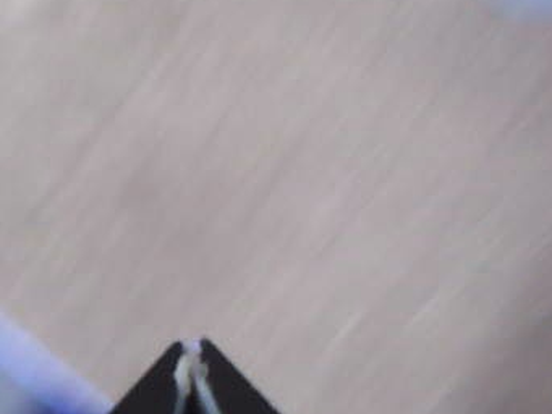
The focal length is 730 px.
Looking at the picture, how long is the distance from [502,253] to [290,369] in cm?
8.7

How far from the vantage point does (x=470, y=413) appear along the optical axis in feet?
0.845

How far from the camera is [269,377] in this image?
27.3 cm

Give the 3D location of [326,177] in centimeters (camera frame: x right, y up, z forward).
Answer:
(2.0, 1.2, 29.6)

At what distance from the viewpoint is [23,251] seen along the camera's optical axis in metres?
0.308

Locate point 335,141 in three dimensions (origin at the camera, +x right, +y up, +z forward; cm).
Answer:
(2.4, 2.6, 30.0)

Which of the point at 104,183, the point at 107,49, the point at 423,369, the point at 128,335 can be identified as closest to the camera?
the point at 423,369

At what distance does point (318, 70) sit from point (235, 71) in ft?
0.118

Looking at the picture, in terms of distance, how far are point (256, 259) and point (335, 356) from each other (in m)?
0.049

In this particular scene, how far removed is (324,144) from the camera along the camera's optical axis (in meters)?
0.300

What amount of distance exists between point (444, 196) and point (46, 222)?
16.6 cm

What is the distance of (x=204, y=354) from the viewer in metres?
0.121

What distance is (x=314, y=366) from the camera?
0.271 meters

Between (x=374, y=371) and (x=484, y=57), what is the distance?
13.0 centimetres

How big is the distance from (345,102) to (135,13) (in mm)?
112

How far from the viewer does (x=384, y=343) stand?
0.886 feet

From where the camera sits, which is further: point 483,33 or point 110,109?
point 110,109

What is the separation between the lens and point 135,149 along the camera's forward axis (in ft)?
1.036

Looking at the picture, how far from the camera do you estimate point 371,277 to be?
27.9cm

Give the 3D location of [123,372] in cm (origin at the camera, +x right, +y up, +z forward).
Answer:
(-6.0, -6.6, 28.3)

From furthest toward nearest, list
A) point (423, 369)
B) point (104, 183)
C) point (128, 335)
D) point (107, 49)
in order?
point (107, 49) > point (104, 183) > point (128, 335) > point (423, 369)

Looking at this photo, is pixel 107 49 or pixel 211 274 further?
pixel 107 49

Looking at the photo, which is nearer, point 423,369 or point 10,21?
point 423,369
